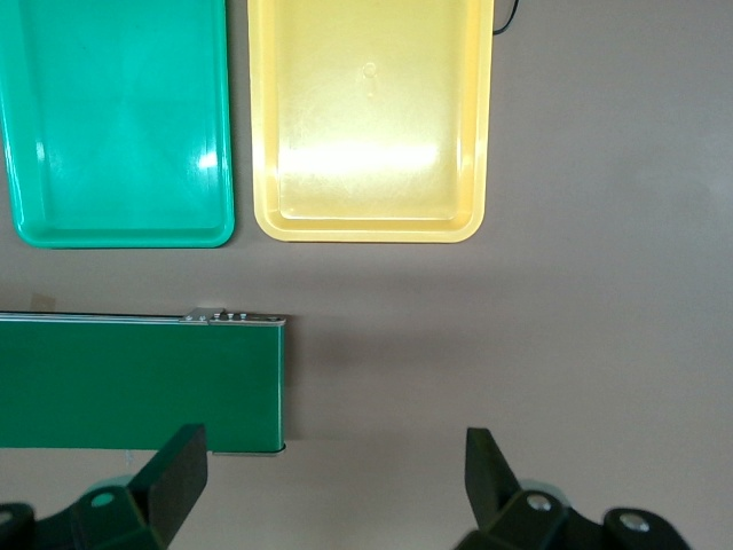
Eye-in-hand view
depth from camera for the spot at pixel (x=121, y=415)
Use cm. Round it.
49
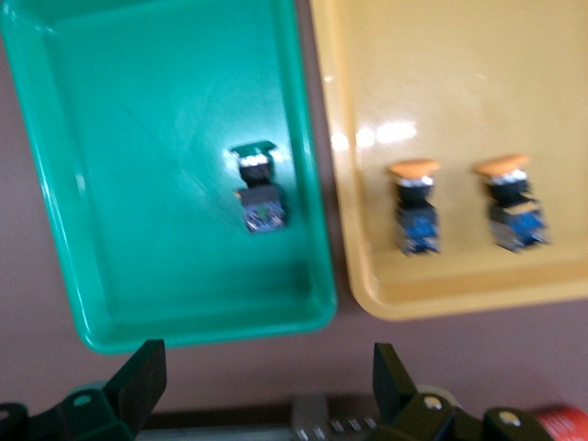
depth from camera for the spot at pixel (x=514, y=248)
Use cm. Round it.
30
